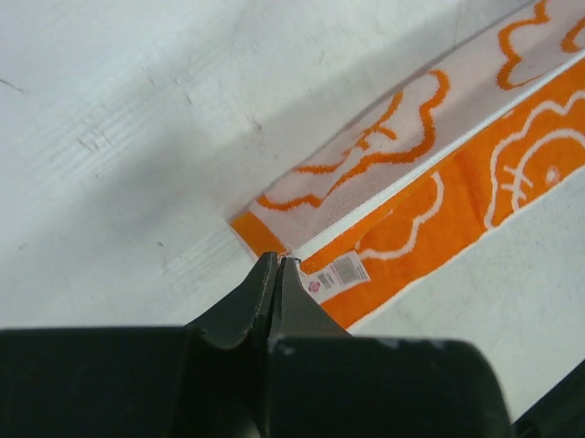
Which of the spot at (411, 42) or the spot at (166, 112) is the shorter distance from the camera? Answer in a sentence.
It looks like the spot at (166, 112) is nearer.
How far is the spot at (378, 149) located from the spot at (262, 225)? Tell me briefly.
8.6 cm
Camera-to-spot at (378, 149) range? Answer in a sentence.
That's 22.9 cm.
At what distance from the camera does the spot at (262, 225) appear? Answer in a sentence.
Its depth is about 22.3 cm.
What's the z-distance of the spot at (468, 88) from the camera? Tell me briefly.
23.7 cm, roughly.
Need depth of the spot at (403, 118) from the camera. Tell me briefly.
About 23.6 cm from the camera.
